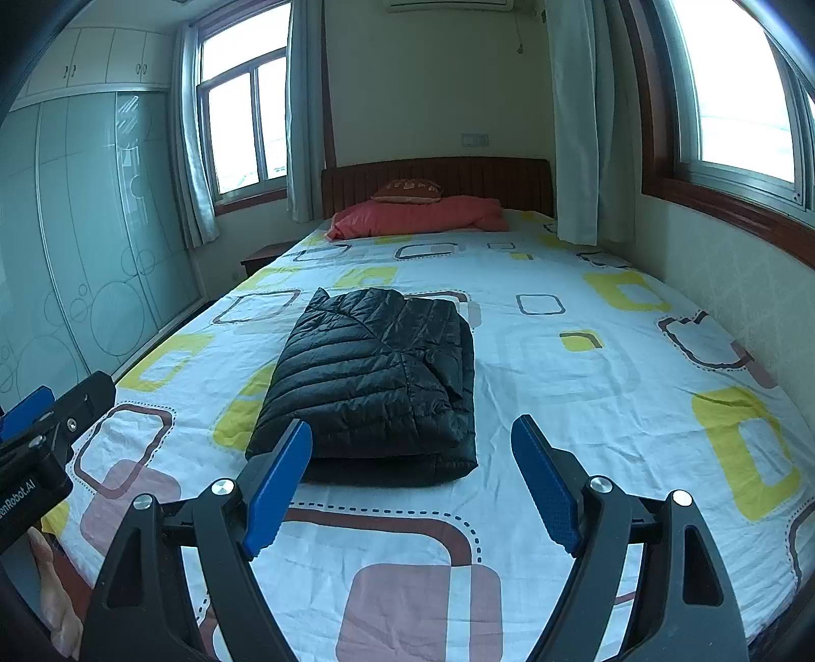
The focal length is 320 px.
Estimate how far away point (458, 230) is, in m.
1.359
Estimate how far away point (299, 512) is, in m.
0.278
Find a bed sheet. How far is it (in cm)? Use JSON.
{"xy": [626, 376], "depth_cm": 42.1}
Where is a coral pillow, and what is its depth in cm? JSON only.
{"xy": [414, 191], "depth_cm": 146.1}
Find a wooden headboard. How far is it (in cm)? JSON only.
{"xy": [519, 182], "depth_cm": 167.1}
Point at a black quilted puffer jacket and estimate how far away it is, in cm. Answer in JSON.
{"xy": [377, 370], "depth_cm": 32.3}
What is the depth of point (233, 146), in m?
1.756
